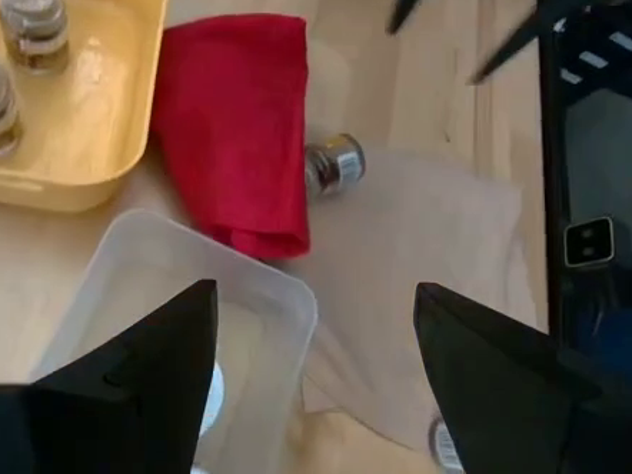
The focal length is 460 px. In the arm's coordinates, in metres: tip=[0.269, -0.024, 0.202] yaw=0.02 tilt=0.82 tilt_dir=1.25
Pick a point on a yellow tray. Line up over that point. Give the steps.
Yellow tray: pixel (85, 104)
Going straight down, the gripper lands at: (169, 377)
Gap right in the picture ≈ -0.077 m
Gap up in the picture ≈ 0.184 m
Picture right, in the arm's axes = (cos(yaw), sin(yaw)) = (cos(0.02), sin(0.02)) = (1.000, 0.020)
Picture up, in the arm's axes = (-sin(yaw), cos(yaw)) = (-0.020, 1.000)
Move = gap right · picture right + gap up · picture up = -0.077 · (1.000, 0.020) + 0.184 · (-0.020, 1.000) = (-0.081, 0.182) m
New position = tip + move = (0.269, -0.024) + (-0.081, 0.182) = (0.188, 0.158) m
Distance to move = √((-0.081)² + 0.182²) = 0.199 m
Lined up to begin with (within 0.02 m)? 0.199 ≥ 0.02, so no
